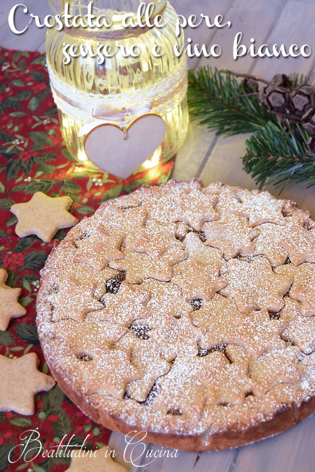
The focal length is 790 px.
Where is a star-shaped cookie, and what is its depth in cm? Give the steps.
Position in the image: (148, 266)
Opposite edges: (111, 267), (186, 256)
Apparent size = √((186 − 111)² + (267 − 256)²) = 76 px
Physical size ≈ 5.8 cm
Depth = focal length × physical size ÷ apparent size = 790 × 5.8 ÷ 76 = 60.3 cm
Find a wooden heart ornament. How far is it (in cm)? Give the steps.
Position in the image: (125, 144)
Opposite edges: (89, 158), (165, 128)
Apparent size = √((165 − 89)² + (158 − 128)²) = 82 px
Physical size ≈ 7.0 cm
Depth = focal length × physical size ÷ apparent size = 790 × 7.0 ÷ 82 = 67.4 cm
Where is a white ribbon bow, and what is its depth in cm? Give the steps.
Position in the image: (114, 116)
Opposite edges: (79, 130), (151, 106)
Apparent size = √((151 − 79)² + (130 − 106)²) = 76 px
Physical size ≈ 6.2 cm
Depth = focal length × physical size ÷ apparent size = 790 × 6.2 ÷ 76 = 64.4 cm
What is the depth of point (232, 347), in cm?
55.1
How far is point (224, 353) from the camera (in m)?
0.551
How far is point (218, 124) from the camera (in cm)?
73.8
